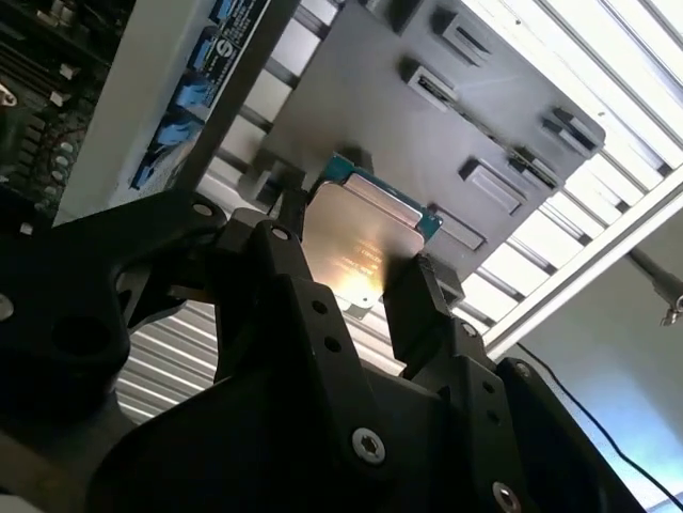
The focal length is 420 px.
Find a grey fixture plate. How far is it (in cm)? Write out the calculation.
Position in the image: (354, 96)
Endpoints: (321, 44), (534, 209)
Size in the image = √((534 − 321)² + (209 − 44)²) = 269 px
Real size ≈ 21.5 cm
Depth = focal length × real size / size in the image = 420 × 21.5 / 269 = 33.6 cm
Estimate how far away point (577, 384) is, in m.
1.689
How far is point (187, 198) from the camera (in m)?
0.106
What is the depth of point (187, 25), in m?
0.137
